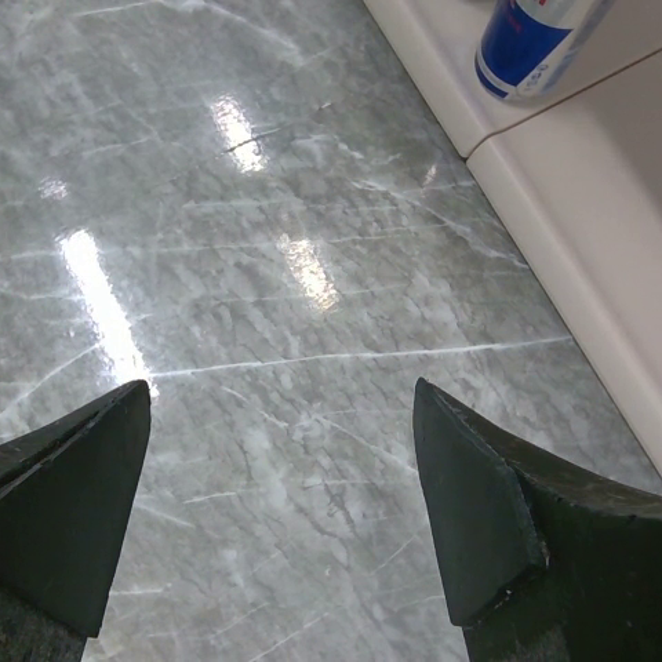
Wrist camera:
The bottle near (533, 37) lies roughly 10 inches from the fingertips.
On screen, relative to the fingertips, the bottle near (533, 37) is higher.
